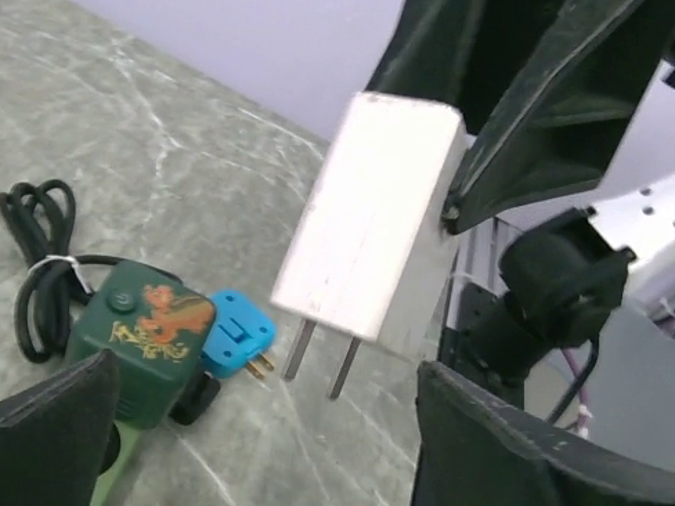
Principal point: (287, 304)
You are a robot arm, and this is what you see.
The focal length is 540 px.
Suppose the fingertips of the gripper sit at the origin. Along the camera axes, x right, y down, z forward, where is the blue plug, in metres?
[-0.026, 0.002, 0.247]

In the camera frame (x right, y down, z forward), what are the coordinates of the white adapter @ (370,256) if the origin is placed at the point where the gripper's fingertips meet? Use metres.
[0.024, -0.028, -0.032]

